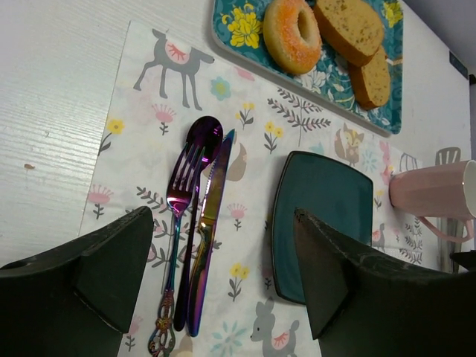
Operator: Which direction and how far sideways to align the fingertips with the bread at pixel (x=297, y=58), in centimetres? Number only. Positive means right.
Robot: 8.3
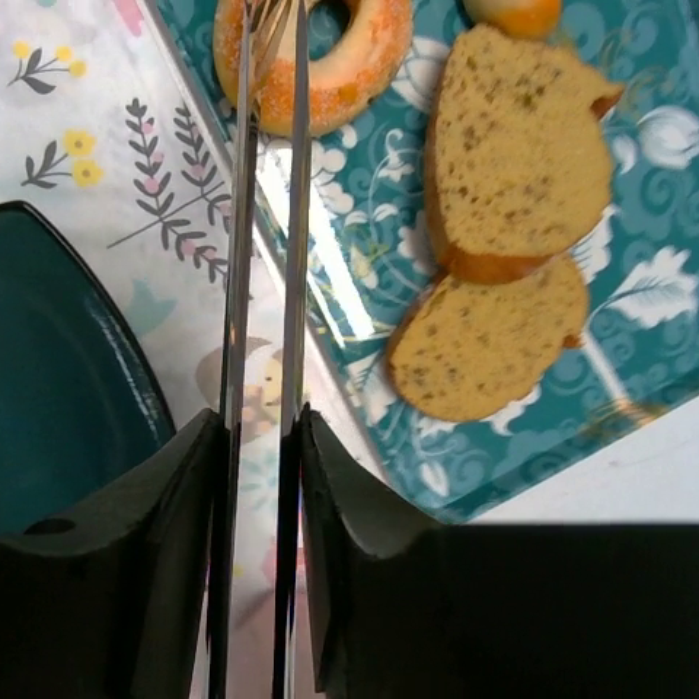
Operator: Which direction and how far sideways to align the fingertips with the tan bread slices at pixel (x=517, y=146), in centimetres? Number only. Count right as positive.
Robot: 11.4
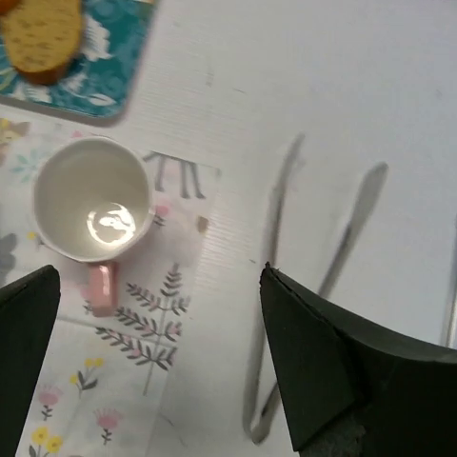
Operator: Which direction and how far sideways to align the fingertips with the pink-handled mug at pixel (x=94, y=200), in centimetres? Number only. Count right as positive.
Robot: -5.0
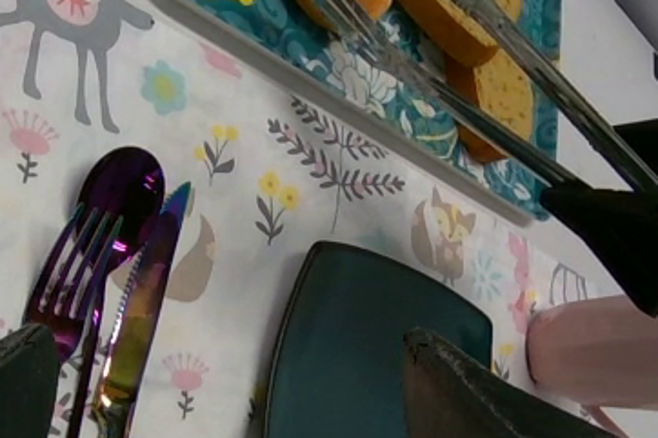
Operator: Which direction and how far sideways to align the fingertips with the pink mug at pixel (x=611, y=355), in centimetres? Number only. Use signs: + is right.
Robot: 24.4
